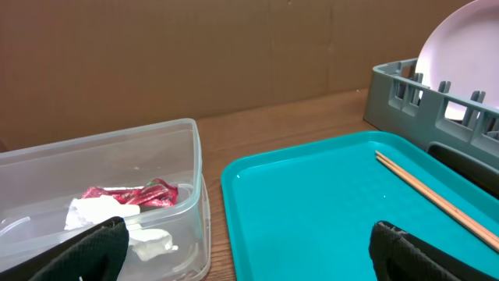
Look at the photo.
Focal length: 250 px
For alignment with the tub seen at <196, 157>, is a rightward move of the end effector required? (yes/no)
No
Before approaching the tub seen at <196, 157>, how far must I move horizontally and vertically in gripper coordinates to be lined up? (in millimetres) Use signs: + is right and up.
[-56, -59]
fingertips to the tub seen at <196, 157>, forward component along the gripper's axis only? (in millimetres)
159
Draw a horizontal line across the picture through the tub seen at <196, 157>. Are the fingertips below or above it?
Below
